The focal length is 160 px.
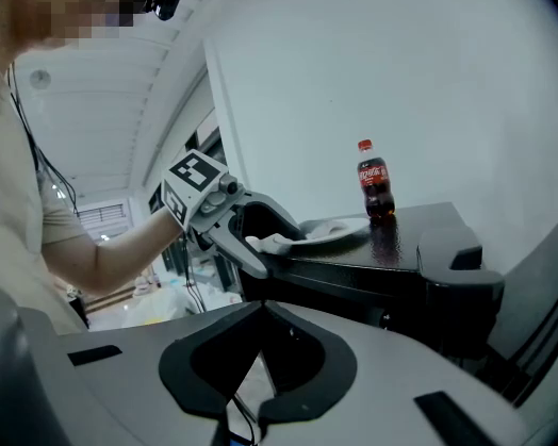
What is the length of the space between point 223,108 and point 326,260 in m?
0.948

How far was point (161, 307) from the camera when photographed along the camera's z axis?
144.6cm

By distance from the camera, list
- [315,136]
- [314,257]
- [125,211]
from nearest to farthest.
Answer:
[314,257]
[315,136]
[125,211]

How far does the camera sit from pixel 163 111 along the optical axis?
1.378 m

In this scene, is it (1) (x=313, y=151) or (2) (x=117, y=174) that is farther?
(2) (x=117, y=174)

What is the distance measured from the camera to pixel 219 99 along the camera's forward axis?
0.739 metres

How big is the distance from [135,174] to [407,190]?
4217 mm

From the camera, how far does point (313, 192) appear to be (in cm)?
58.1

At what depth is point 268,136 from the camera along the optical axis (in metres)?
0.639

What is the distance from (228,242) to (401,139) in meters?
0.529

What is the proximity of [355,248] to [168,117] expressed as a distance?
7.629 feet

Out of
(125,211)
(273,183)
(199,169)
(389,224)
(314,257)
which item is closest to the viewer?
(314,257)

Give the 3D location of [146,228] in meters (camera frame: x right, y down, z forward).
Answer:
(-0.236, 0.009, 0.233)

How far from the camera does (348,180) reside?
501mm

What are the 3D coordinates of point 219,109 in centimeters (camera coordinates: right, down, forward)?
(-31.7, -64.1, 75.3)

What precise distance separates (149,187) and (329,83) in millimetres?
3539

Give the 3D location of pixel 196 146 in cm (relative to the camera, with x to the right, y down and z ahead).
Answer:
(-81.8, -78.3, 140.9)

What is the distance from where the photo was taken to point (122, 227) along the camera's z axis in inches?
125.06

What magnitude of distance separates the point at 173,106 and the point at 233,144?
147.6cm

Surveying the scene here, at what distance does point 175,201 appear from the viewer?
0.185m

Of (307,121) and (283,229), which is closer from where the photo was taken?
(283,229)

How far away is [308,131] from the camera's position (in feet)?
1.769

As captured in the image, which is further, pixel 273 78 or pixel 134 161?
pixel 134 161
